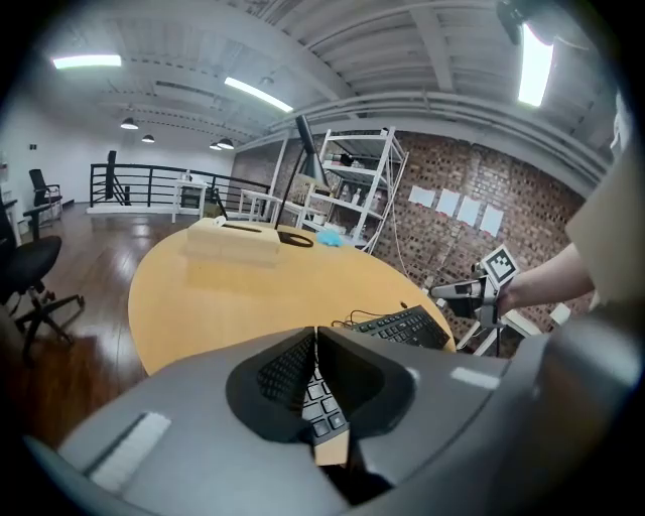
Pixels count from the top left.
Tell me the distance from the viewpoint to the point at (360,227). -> Somewhere near 1.57 m.
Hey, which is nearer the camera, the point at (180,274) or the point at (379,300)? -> That's the point at (180,274).
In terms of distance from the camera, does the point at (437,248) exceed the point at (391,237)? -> Nope.
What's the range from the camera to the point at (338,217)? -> The camera is 2.46 m from the point at (338,217).
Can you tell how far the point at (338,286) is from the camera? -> I'd say 0.42 m.
